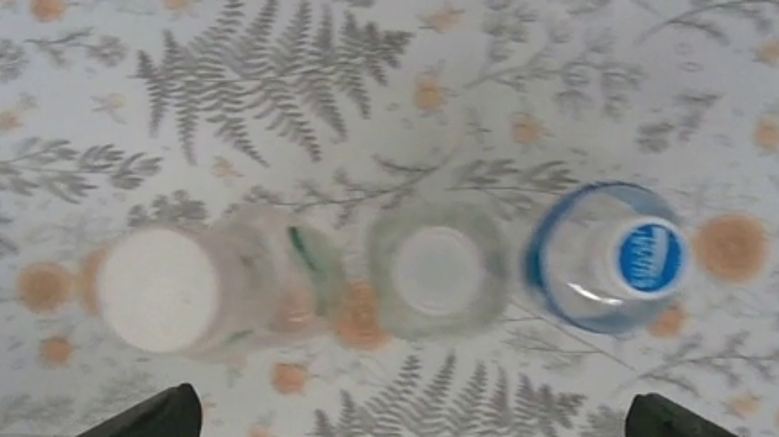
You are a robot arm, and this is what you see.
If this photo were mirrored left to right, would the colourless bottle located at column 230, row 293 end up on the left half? no
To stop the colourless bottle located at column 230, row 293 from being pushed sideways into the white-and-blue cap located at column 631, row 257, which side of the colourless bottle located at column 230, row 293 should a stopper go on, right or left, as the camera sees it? right
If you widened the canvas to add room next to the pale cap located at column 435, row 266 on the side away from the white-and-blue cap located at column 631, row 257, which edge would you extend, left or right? left
